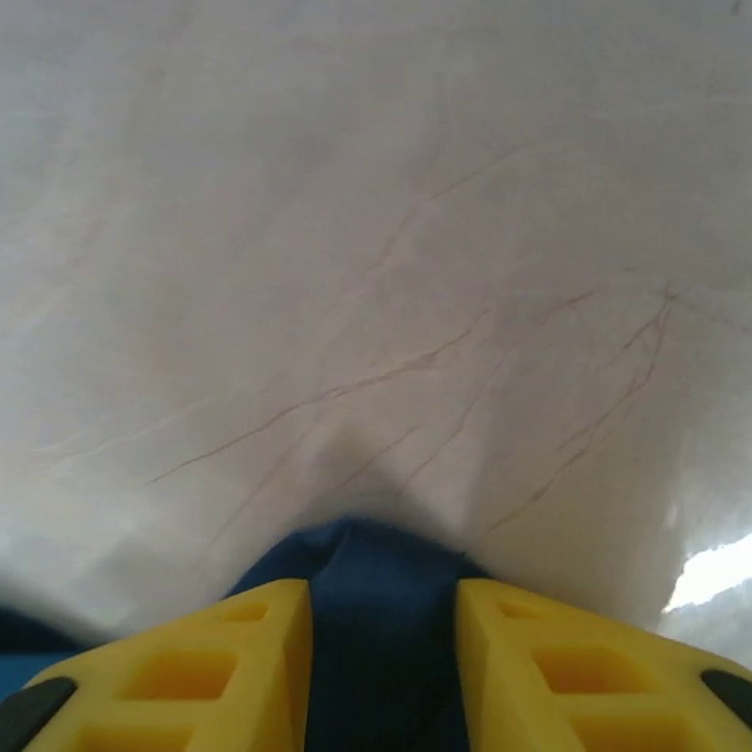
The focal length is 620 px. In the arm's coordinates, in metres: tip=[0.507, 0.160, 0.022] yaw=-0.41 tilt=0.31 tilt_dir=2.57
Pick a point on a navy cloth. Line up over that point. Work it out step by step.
Navy cloth: pixel (379, 629)
Spot straight below the gripper: (381, 610)
Offset right in the image ≈ 0.000 m
Offset up in the image ≈ -0.002 m
Image right, in the arm's axes = (cos(yaw), sin(yaw)) = (cos(-0.41), sin(-0.41)) = (0.917, -0.399)
Image up, in the arm's axes = (-sin(yaw), cos(yaw)) = (0.399, 0.917)
Move = offset right · image right + offset up · image up = 0.000 · (0.917, -0.399) + (-0.002) · (0.399, 0.917) = (-0.001, -0.002) m
Goal = tip + move = (0.507, 0.160) + (-0.001, -0.002) = (0.506, 0.158) m
Distance to move = √((-0.001)² + (-0.002)²) = 0.002 m
Lined up to begin with (within 0.02 m)? 0.002 < 0.02, so yes
